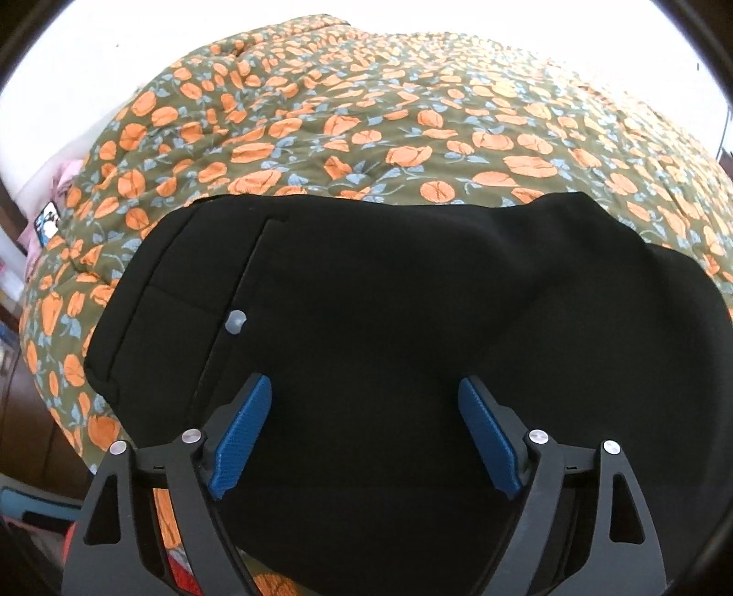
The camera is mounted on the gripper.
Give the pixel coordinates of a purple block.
There isn't a purple block in this view.
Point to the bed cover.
(412, 114)
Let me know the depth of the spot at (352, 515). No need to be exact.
~9 cm
